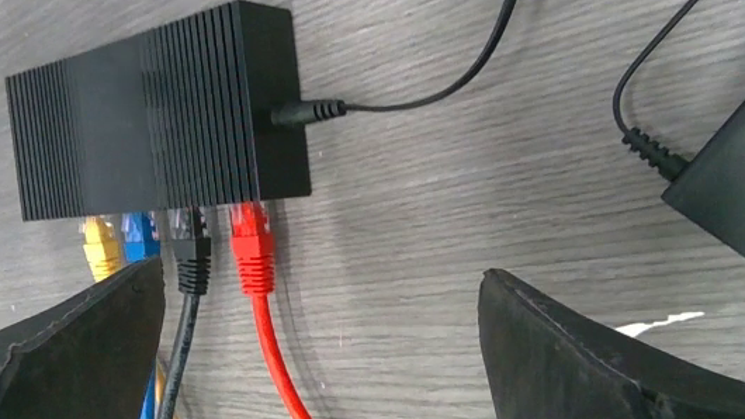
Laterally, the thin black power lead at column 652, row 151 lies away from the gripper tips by 81mm to the right.
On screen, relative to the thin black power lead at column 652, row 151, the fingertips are lower.
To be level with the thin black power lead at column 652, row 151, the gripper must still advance 20mm.
